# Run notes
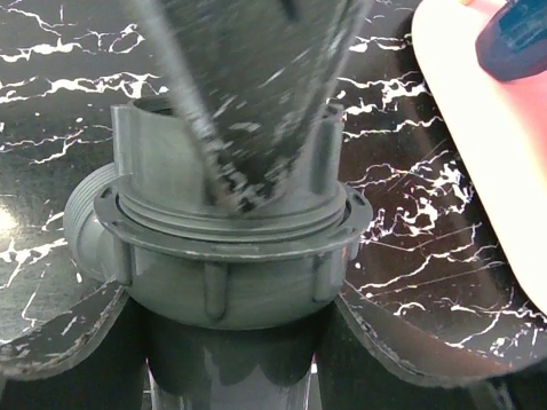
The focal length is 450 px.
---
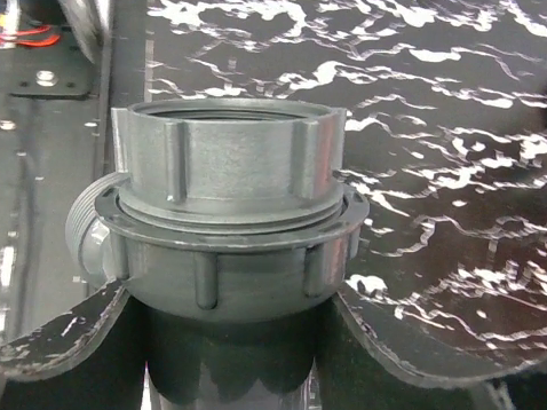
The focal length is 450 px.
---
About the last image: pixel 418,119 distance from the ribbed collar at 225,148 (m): 0.41
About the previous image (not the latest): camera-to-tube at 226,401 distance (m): 0.11
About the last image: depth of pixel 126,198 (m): 0.10
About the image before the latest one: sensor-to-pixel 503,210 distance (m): 0.45
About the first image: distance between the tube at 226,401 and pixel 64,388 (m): 0.05
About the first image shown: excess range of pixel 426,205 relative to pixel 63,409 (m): 0.38
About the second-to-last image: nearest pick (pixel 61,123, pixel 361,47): pixel 61,123
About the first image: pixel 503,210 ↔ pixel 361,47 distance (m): 0.22
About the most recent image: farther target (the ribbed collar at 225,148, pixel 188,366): pixel 188,366
